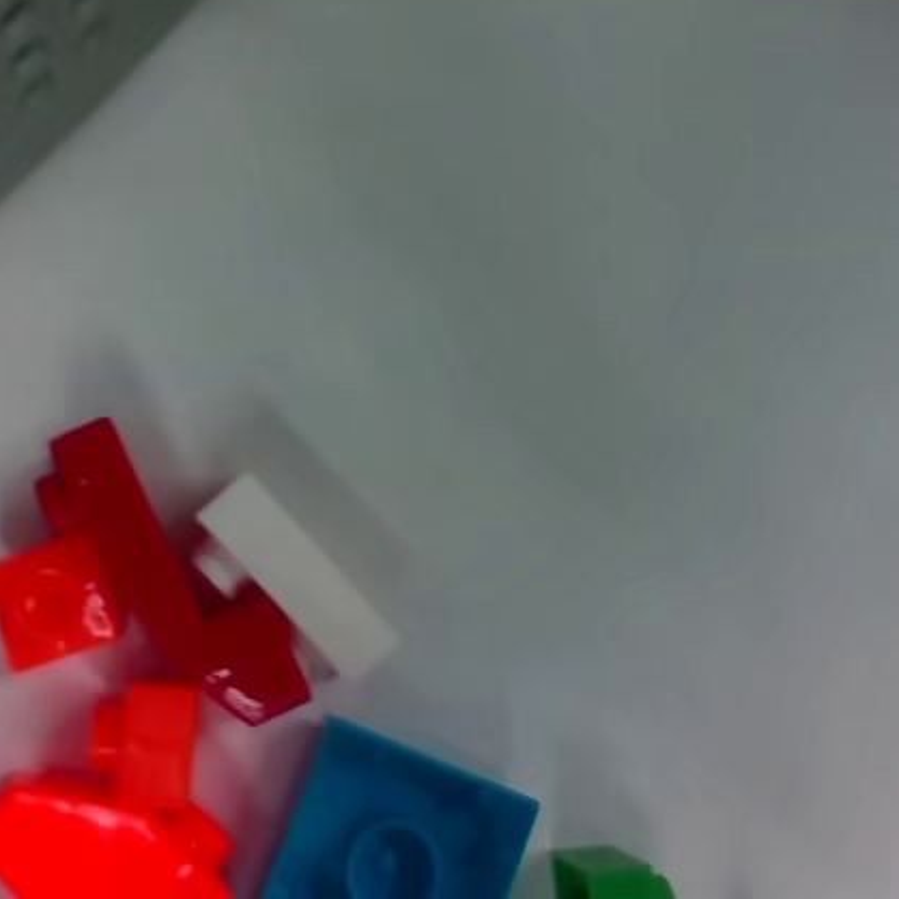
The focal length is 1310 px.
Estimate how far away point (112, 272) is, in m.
0.195
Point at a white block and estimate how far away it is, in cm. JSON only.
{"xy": [246, 521], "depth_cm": 18.0}
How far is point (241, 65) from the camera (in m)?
0.202
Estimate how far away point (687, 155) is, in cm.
20.9
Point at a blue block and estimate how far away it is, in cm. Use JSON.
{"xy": [394, 822], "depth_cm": 18.2}
